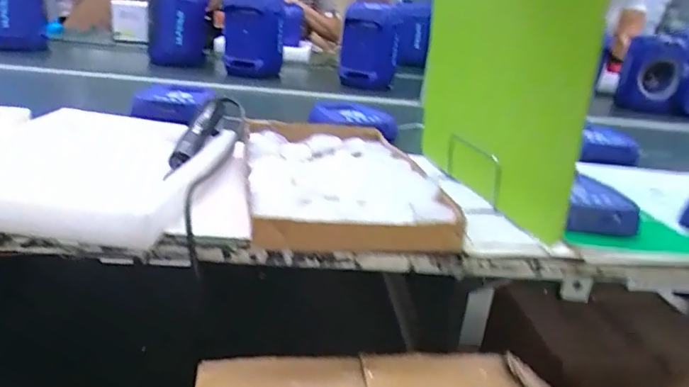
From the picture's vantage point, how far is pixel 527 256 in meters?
0.620

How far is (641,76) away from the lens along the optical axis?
70.29 inches

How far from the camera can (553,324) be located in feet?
3.774

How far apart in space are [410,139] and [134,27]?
1375 mm

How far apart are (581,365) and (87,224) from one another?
922mm

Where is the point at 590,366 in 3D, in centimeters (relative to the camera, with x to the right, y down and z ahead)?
(47.6, 33.4, 100.5)

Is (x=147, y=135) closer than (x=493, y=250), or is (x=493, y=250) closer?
(x=493, y=250)

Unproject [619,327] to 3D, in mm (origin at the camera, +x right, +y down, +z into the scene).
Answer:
(595, 290, 1122)

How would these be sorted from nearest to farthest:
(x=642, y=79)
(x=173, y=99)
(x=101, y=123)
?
(x=101, y=123) → (x=173, y=99) → (x=642, y=79)

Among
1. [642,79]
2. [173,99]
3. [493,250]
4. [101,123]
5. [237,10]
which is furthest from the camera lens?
[642,79]

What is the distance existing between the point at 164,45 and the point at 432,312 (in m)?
1.131

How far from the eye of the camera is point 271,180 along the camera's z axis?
2.756ft

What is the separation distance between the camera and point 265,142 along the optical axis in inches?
35.33

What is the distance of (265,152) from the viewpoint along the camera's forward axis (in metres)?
0.855

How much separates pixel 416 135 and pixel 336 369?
71.1 centimetres

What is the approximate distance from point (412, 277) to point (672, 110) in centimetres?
122.1

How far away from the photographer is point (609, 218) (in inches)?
27.59

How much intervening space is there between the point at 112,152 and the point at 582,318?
1.016 metres

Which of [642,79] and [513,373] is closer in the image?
[513,373]

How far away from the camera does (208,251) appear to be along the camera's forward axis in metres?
0.564

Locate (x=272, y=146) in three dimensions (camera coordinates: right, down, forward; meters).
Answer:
(-0.124, -0.081, 0.892)

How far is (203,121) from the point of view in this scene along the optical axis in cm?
82.1

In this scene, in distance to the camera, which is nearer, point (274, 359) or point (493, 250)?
point (274, 359)
